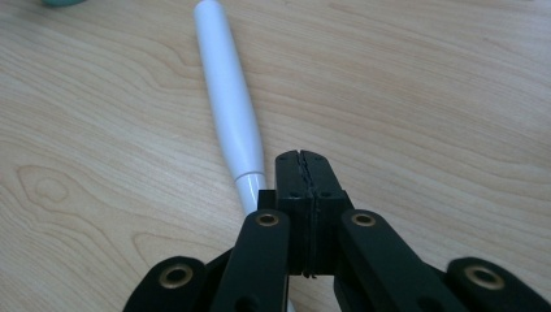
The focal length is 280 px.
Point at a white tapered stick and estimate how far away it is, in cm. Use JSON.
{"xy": [228, 98], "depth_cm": 17.0}
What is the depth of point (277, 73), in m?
0.200
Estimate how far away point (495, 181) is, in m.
0.148
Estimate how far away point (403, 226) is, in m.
0.141
